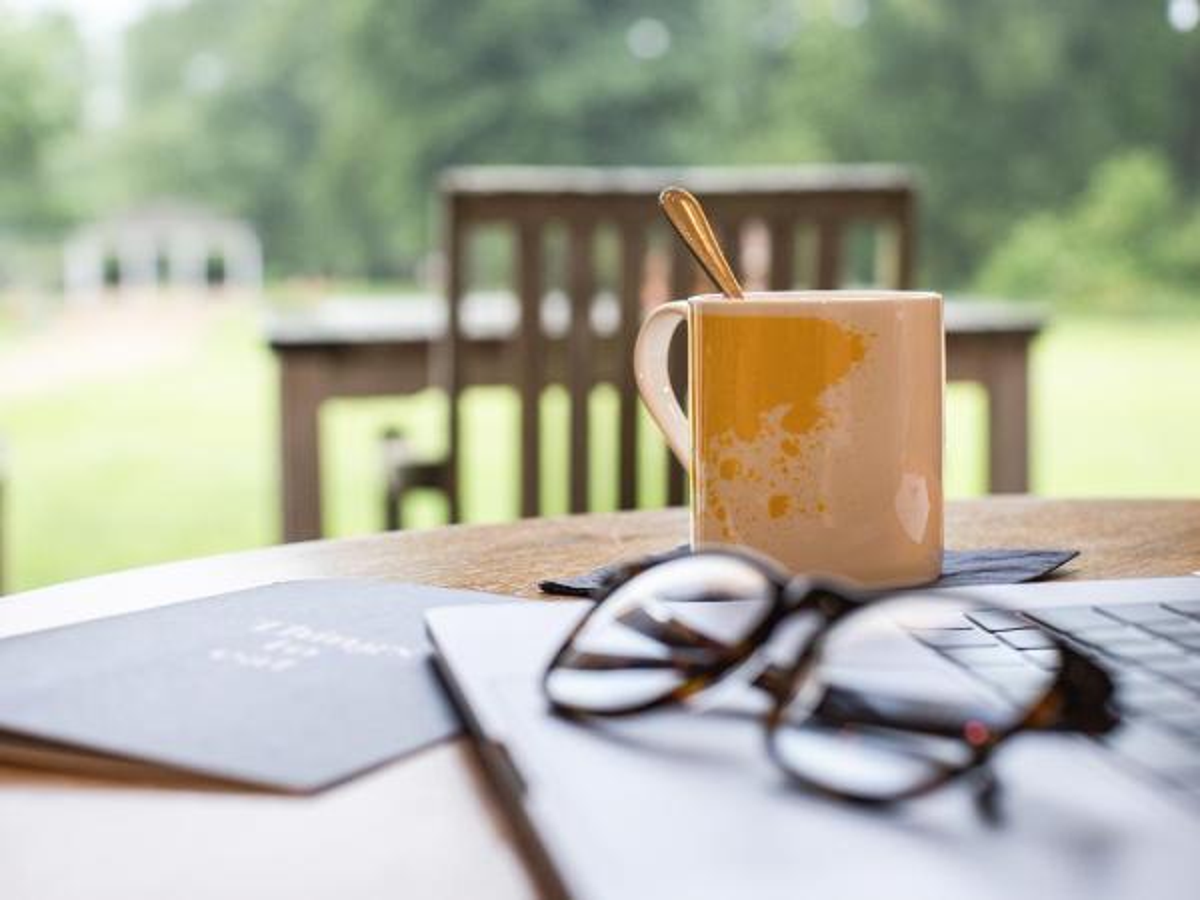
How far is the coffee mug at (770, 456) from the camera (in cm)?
54.4
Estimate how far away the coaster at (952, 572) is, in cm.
58.8
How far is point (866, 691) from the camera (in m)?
0.36
